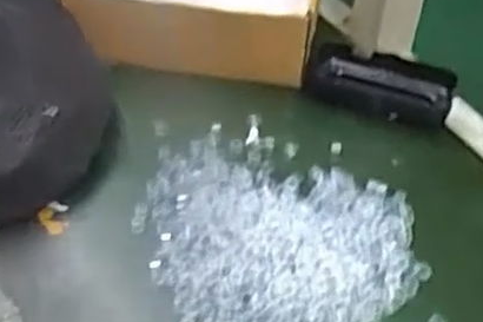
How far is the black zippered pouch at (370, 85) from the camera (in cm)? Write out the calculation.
Endpoints: (305, 70), (452, 102)
Real size ≈ 11.8 cm
Size in the image = √((452 − 305)² + (102 − 70)²) = 150 px
Focal length ≈ 760 px
Depth = focal length × real size ÷ size in the image = 760 × 11.8 ÷ 150 = 59.8 cm
